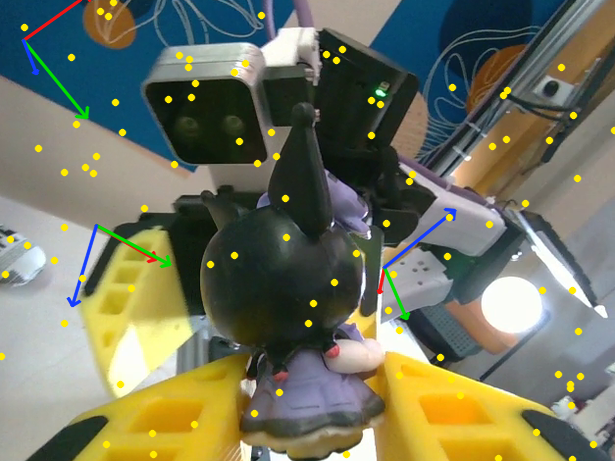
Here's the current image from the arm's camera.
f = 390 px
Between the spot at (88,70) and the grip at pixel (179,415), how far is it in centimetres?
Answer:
58.0
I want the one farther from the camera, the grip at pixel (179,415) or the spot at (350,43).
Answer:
spot at (350,43)
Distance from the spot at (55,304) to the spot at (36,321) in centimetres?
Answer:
3.1
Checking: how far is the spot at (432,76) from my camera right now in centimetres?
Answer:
63.0
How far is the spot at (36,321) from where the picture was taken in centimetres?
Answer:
40.3
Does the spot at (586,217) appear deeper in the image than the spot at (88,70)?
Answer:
Yes.
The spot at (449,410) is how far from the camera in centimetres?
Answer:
7.1
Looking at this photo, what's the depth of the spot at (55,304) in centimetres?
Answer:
43.2
